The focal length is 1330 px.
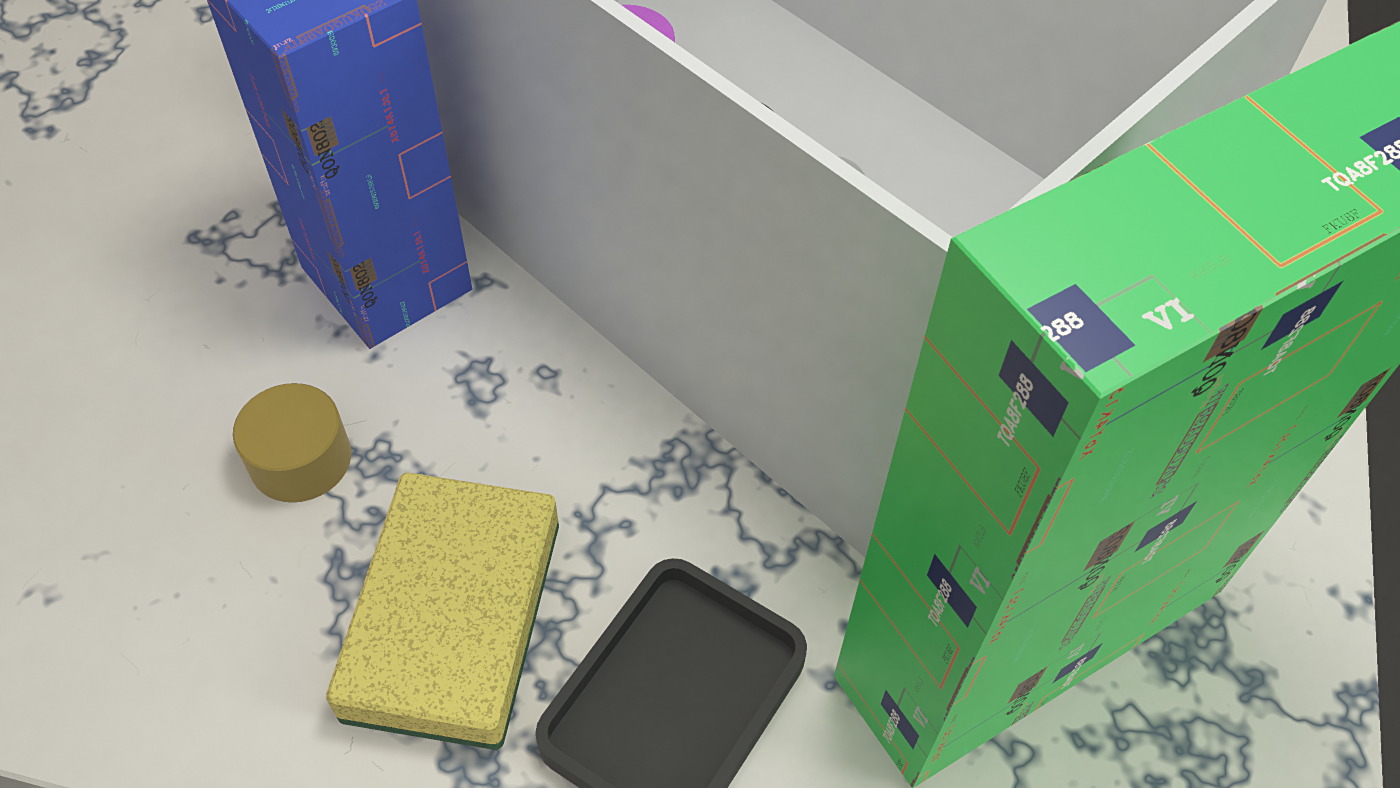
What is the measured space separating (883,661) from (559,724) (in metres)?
0.145

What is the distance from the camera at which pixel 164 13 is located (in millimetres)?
825

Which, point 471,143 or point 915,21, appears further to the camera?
point 915,21

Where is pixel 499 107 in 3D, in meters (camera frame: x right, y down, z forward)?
(-0.093, -0.133, 0.620)

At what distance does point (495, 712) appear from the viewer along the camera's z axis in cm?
54.8

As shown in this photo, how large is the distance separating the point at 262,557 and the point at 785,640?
24.4cm

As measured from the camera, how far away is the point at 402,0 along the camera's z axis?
21.41 inches

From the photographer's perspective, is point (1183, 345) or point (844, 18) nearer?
point (1183, 345)

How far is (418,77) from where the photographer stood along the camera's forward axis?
57.8cm

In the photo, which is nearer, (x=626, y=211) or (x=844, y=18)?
(x=626, y=211)

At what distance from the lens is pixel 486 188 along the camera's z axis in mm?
688

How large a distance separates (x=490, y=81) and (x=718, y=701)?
0.977 ft

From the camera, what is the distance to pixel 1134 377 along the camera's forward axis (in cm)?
32.1

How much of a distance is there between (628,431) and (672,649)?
4.68 inches

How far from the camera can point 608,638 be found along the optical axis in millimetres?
581

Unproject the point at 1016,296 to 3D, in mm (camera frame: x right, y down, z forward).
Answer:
(79, -24, 334)

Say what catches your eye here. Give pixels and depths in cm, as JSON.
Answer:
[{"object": "cylinder", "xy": [292, 442], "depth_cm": 61.5}, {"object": "sponge", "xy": [446, 612], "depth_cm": 57.3}]

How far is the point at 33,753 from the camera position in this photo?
1.845ft
